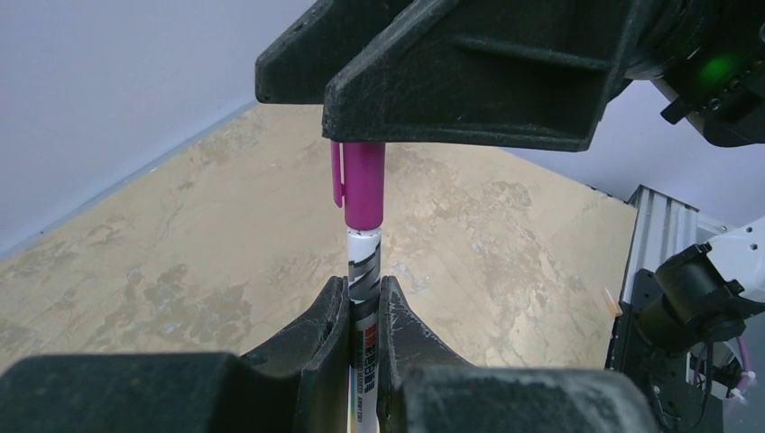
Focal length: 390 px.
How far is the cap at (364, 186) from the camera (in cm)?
10.6
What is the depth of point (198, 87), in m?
0.665
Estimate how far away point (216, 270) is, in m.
0.505
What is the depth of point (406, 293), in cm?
51.1
